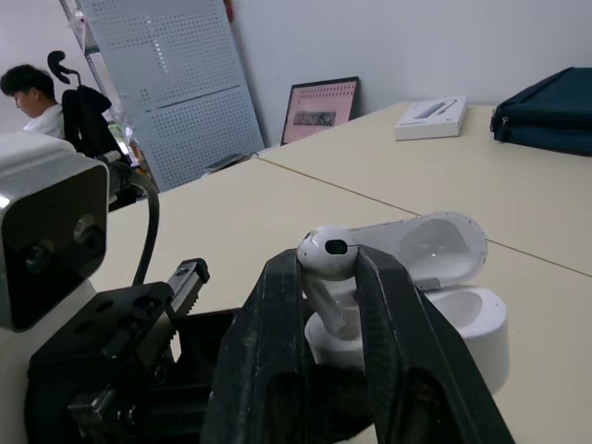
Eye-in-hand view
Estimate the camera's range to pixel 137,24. It's 114.9 cm away.
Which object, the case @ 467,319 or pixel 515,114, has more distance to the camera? I think pixel 515,114.
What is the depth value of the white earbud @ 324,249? Close to 9.3 cm.
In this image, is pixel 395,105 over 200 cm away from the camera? No.
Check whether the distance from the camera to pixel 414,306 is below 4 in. Yes.
